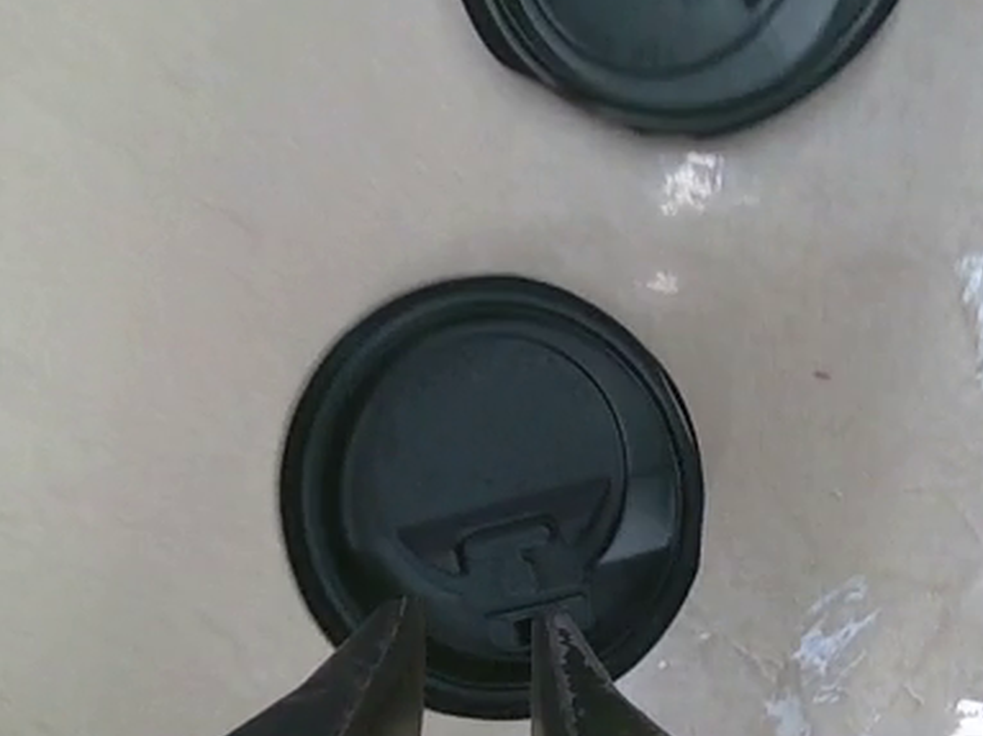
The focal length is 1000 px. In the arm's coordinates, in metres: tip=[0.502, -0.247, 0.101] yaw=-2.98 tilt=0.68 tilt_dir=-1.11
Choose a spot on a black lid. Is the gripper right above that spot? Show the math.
Black lid: at (494, 465)
Spot straight below the gripper: (567, 503)
Error right in the picture ≈ -0.017 m
Error up in the picture ≈ 0.007 m
Picture right, in the arm's axes = (cos(yaw), sin(yaw)) = (cos(-2.98), sin(-2.98)) = (-0.987, -0.161)
Picture up, in the arm's axes = (-sin(yaw), cos(yaw)) = (0.161, -0.987)
Move = error right · picture right + error up · picture up = -0.017 · (-0.987, -0.161) + 0.007 · (0.161, -0.987) = (0.018, -0.004) m
Target = tip + move = (0.502, -0.247) + (0.018, -0.004) = (0.520, -0.251) m
Length of the move = √(0.018² + (-0.004)²) = 0.018 m
Lined up (within 0.02 m)? 0.018 < 0.02, so yes
